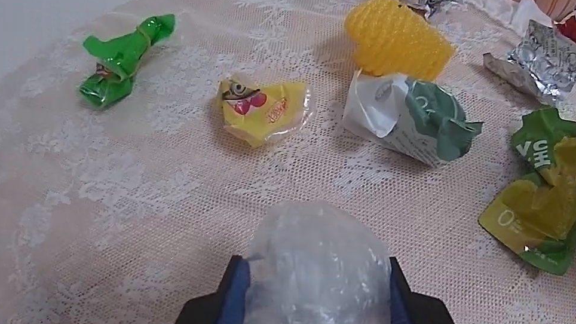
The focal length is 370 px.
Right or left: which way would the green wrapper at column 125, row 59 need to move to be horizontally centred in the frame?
Right.
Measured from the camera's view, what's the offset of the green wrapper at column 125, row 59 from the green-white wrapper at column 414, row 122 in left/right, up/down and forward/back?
Left: 0.203 meters, up: 0.059 meters and forward: 0.037 meters.
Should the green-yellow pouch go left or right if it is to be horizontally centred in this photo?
Left.
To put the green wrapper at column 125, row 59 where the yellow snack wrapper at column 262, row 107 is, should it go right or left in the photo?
Right.
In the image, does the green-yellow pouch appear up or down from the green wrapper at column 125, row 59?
Down.
